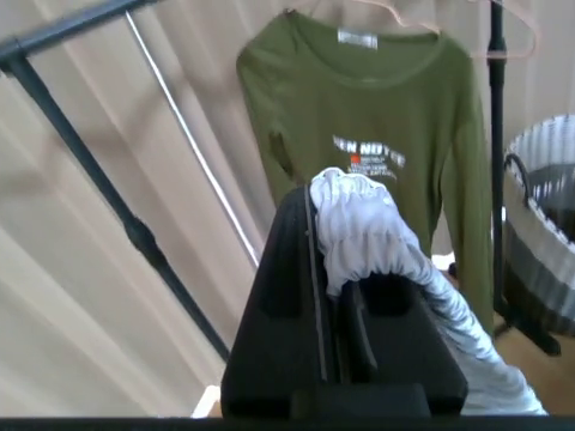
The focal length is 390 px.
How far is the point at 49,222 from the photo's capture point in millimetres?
763

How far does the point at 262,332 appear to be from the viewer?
0.256ft

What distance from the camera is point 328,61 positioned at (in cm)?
58.8

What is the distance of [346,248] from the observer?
0.09m

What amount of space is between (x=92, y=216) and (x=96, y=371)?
498mm

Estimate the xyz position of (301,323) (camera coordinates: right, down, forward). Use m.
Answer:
(0.003, 0.022, 0.078)

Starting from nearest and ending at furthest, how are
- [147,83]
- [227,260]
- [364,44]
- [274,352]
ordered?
[274,352], [364,44], [147,83], [227,260]

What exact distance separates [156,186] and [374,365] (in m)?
0.84

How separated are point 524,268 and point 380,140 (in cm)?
64.0

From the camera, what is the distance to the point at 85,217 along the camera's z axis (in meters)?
0.80

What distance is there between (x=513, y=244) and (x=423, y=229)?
474mm

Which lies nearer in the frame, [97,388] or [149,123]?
[149,123]

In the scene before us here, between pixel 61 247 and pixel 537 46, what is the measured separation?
128.7 centimetres

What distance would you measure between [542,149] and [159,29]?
3.430 ft

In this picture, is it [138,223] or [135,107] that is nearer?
[138,223]

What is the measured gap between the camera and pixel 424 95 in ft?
1.73

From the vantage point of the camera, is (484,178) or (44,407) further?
(44,407)

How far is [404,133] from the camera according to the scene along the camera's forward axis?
23.03 inches

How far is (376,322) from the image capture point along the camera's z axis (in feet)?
0.27

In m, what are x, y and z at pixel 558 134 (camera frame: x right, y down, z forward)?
(0.759, -0.227, 1.086)

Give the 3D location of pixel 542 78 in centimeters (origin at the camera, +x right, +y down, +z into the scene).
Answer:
(74.8, -40.4, 114.1)

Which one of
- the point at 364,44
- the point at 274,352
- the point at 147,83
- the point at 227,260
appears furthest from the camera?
the point at 227,260

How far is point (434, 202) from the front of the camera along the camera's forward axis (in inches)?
25.69
